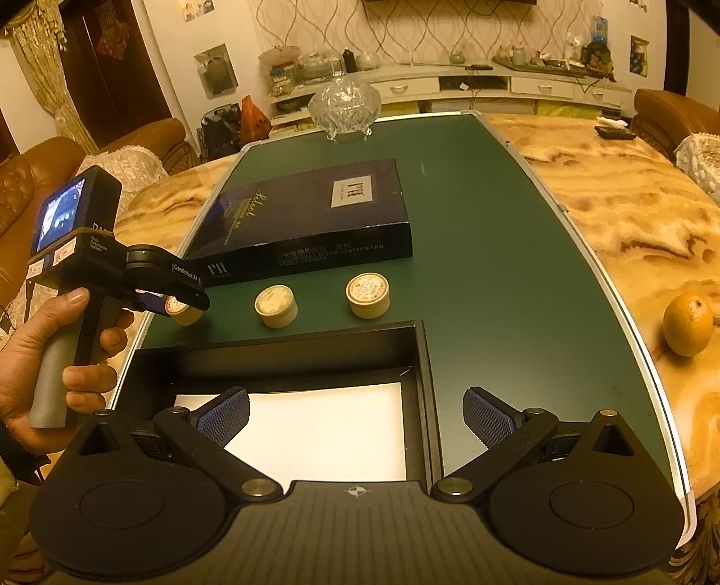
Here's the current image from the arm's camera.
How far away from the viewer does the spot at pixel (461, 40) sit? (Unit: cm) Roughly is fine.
I'd estimate 155 centimeters.
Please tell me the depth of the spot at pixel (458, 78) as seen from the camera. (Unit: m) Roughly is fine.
Depth: 1.54 meters.
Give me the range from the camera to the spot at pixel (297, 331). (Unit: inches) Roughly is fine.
Looks like 13 inches.
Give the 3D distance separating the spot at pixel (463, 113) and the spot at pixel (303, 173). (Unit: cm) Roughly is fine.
47 centimeters
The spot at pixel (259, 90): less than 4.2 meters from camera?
yes
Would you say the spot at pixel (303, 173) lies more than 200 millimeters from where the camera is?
yes
